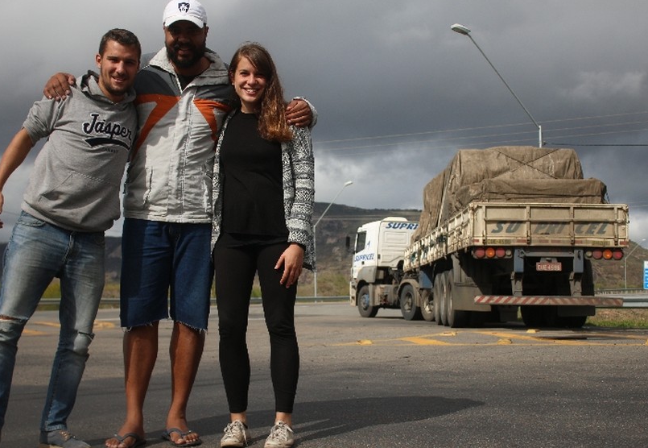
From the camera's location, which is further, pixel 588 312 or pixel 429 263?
pixel 429 263

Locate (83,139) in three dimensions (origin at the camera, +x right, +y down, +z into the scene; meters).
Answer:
(-1.19, -0.42, 4.45)

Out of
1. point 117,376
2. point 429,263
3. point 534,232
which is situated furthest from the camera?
point 429,263

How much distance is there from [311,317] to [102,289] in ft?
68.9

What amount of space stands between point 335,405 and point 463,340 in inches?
273

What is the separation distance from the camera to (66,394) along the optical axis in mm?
4492

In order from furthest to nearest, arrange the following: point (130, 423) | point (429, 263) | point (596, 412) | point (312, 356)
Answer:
point (429, 263) → point (312, 356) → point (596, 412) → point (130, 423)

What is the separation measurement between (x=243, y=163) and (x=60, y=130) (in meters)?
0.92

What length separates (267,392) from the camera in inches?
267

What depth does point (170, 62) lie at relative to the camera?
15.7 ft

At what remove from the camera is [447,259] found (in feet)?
56.7

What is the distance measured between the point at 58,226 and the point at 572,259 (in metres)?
12.1

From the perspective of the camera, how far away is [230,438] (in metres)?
4.34

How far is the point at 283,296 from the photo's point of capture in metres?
4.57

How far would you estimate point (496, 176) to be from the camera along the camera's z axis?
17.1 meters

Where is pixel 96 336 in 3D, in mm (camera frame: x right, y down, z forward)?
(-4085, 2014, 16149)

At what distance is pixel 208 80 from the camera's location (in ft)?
15.7

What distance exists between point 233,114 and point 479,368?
4.37m

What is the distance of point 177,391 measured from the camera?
4.69m

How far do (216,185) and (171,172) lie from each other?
240mm

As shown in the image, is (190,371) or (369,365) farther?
(369,365)

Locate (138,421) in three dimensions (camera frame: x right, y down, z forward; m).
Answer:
(-0.92, 0.99, 4.49)

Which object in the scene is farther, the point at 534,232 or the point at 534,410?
the point at 534,232
